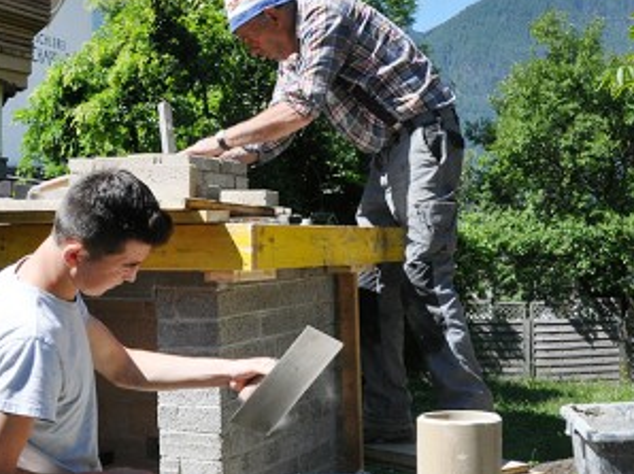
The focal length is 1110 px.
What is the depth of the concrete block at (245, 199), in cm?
477.0
